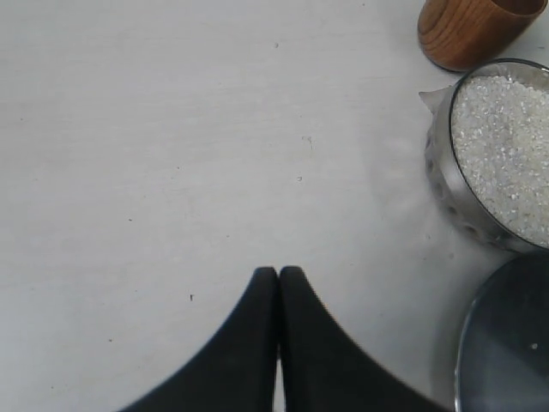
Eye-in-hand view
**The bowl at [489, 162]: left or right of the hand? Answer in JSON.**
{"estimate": "right"}

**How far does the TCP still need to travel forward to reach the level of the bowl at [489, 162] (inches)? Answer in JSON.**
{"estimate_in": 6.8}

